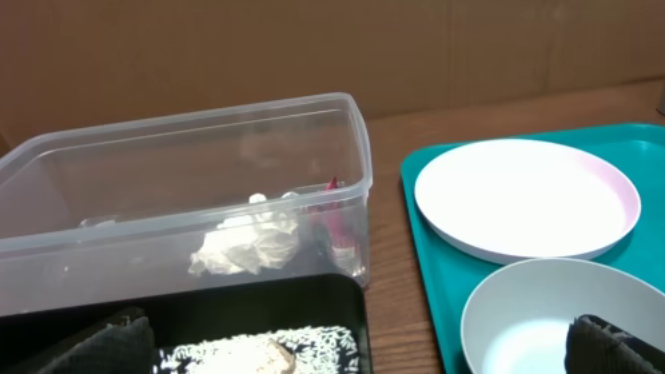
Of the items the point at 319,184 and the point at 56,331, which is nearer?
the point at 56,331

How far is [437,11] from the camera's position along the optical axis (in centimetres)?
53.8

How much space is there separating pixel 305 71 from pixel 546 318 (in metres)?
0.43

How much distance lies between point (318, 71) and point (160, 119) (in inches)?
9.00

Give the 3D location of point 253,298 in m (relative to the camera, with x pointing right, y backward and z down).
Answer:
(-0.052, -0.291, 0.073)

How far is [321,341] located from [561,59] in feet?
1.68

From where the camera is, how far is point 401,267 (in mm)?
343

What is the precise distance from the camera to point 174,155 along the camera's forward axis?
44.0 centimetres

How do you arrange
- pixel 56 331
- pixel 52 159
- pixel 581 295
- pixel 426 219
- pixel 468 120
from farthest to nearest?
pixel 468 120, pixel 52 159, pixel 426 219, pixel 56 331, pixel 581 295

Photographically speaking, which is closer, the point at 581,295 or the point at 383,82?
the point at 581,295

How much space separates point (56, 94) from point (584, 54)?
0.72 m

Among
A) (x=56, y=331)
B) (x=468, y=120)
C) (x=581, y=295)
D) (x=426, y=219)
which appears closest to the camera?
(x=581, y=295)

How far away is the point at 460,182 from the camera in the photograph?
419mm

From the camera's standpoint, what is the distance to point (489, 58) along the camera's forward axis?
571mm

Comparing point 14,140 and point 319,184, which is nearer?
point 319,184

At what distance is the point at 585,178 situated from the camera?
15.17 inches

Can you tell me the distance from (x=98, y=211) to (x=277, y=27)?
0.30m

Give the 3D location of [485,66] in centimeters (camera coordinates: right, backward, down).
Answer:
(20.9, -57.6, -16.5)

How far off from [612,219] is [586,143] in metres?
0.15

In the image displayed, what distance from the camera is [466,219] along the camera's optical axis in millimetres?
373

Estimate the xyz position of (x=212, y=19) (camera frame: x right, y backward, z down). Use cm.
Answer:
(-14.7, -54.4, -20.8)

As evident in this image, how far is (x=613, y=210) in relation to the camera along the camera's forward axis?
34.1 cm

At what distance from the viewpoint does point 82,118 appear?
620 millimetres
